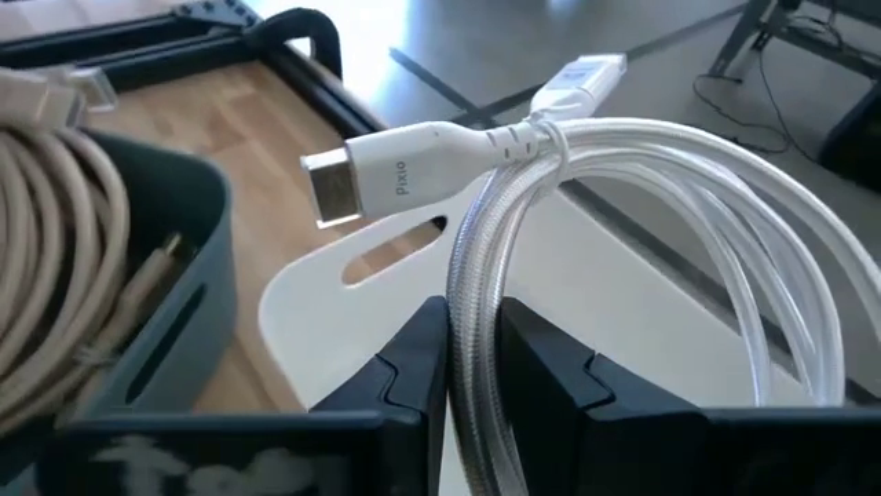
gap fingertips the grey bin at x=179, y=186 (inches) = 6.3
